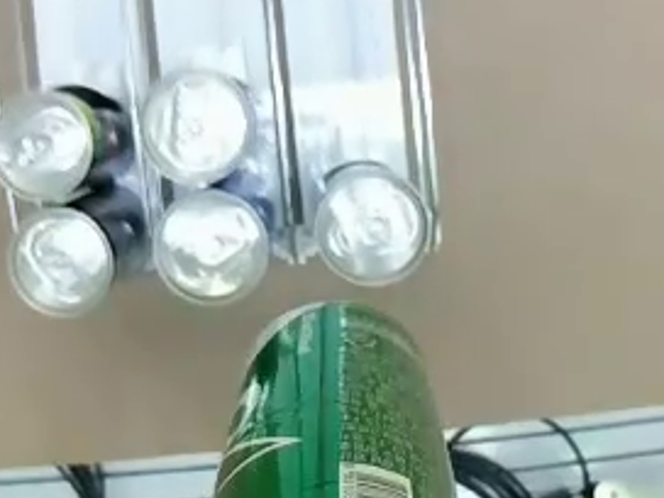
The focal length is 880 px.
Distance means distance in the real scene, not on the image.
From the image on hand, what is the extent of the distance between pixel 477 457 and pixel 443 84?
335 mm

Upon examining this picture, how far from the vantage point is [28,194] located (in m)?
0.408

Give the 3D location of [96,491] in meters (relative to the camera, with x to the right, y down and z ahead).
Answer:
(-0.194, 0.196, 0.693)

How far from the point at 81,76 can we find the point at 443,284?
0.830 feet

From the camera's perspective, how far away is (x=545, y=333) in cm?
55.3

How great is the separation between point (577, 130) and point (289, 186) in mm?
180

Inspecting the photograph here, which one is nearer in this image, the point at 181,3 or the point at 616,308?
the point at 181,3

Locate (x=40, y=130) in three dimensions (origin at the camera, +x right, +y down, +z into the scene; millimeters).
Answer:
(-137, -57, 402)

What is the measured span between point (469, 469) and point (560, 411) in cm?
17.7

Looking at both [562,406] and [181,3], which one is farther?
[562,406]

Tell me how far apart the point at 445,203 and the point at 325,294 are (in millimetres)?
91

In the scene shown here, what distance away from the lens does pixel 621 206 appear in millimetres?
543

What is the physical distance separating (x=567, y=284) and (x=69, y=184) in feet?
1.021

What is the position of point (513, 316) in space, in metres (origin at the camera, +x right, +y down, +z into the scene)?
(0.114, 0.041, 0.551)

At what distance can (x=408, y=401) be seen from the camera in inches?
6.88

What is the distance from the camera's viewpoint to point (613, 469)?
723 millimetres

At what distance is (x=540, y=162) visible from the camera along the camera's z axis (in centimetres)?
53.7

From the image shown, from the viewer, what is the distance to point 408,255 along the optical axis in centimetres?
40.1

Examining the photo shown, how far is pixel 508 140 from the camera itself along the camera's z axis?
0.534 metres

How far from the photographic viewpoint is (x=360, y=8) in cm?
51.3
